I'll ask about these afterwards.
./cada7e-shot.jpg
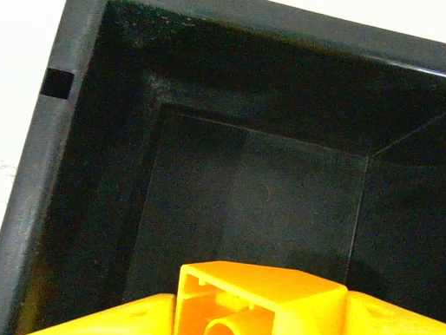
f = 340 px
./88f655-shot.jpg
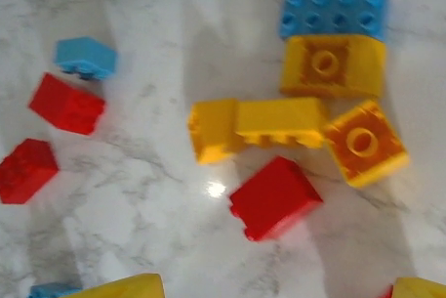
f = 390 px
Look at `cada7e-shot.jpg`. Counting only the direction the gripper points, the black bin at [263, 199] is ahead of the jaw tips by 7.1 cm.
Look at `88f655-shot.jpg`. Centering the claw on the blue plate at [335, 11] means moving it 3.2 cm to the right and 5.1 cm up.
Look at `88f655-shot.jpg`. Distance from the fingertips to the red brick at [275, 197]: 11.6 cm.
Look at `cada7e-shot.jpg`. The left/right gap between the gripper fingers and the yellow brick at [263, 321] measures 0.2 cm to the right.
